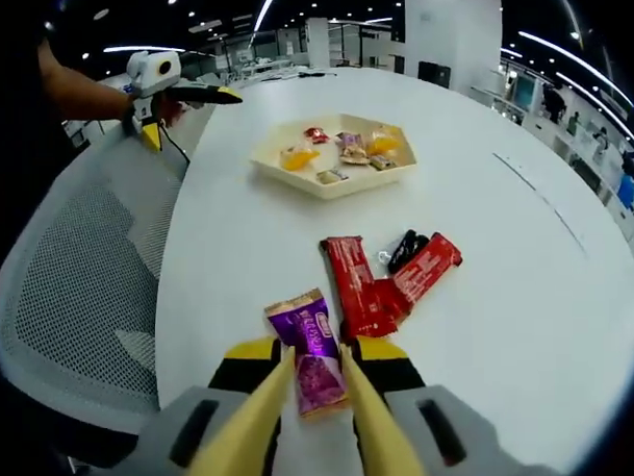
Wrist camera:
In this image, the depth of the tray @ (301, 183) is roughly 22.2 centimeters.
The estimated depth of the purple snack packet @ (313, 350) from the camera is 12.4 centimeters.
Seen from the camera, pixel (317, 82) lies at a depth of 79.1 centimeters.
Pixel (466, 308) lies at roughly 14.0 centimeters from the camera.
The z-distance from the camera to pixel (328, 230) is 20.6 centimeters.
Comparing pixel (287, 429) and pixel (423, 109), the more distant object is pixel (423, 109).
